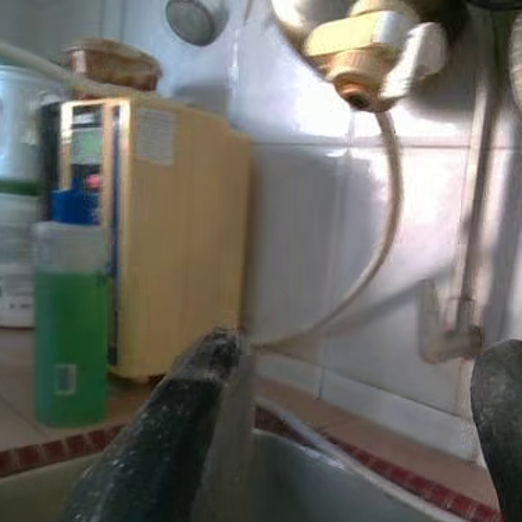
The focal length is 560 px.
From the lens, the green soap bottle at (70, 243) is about 0.45 meters away.
